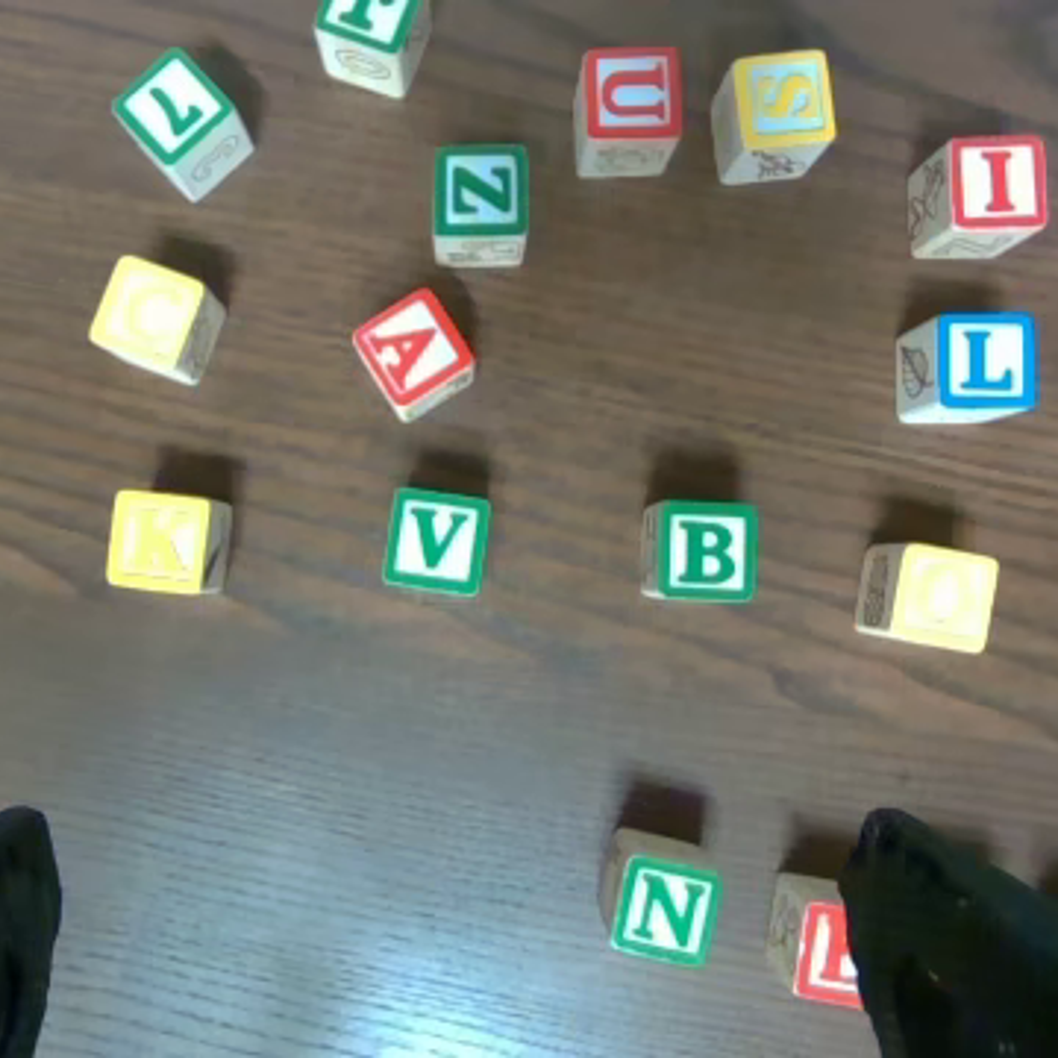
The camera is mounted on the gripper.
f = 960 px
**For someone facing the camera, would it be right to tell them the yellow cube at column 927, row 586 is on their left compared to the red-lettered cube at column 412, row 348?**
Yes

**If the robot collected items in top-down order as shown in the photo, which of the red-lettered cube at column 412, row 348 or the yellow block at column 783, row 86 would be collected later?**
The red-lettered cube

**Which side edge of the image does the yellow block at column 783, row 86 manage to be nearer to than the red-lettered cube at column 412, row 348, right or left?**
Right

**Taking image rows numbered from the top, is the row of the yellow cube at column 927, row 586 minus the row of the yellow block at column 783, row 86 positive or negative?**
Positive

